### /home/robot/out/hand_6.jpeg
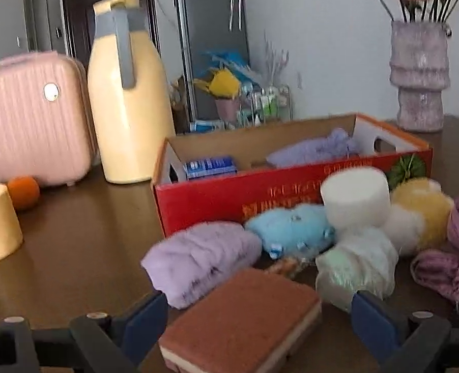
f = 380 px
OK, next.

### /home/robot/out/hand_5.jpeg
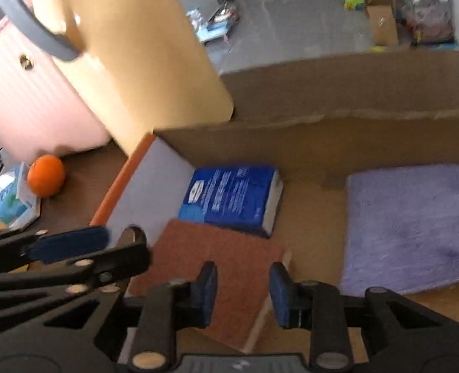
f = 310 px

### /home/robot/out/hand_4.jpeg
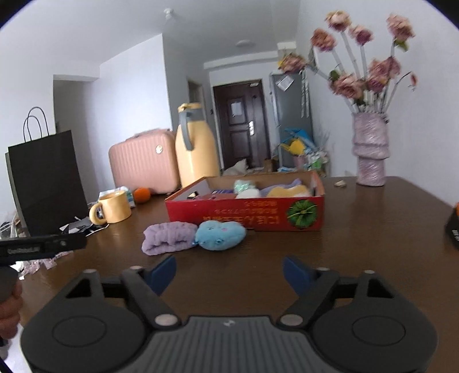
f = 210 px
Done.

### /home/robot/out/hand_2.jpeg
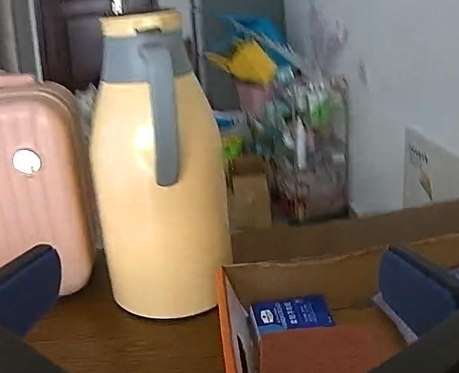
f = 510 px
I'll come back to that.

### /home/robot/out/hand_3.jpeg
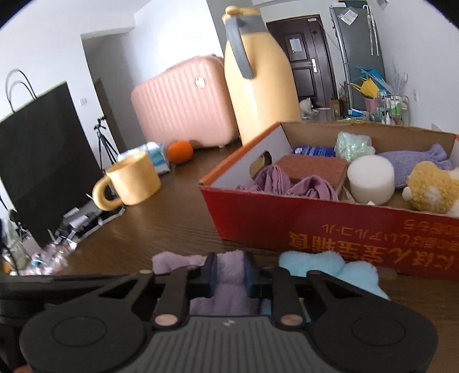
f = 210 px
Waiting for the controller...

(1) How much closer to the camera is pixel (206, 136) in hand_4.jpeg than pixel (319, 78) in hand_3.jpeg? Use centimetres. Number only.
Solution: 286.1
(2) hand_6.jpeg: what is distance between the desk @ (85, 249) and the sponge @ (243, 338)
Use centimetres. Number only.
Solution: 27.9
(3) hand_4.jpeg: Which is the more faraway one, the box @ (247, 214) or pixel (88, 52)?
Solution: pixel (88, 52)
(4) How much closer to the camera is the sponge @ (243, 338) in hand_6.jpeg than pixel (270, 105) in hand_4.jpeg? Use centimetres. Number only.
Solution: 415.5
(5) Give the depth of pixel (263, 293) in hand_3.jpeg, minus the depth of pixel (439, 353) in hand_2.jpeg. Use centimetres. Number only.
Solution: 2.9
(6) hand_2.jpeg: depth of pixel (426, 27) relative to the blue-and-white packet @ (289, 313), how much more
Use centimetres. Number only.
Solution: 92.7
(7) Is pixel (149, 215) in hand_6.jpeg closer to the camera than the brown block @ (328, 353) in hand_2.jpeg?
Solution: No.
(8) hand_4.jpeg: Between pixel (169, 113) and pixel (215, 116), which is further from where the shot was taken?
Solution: pixel (215, 116)
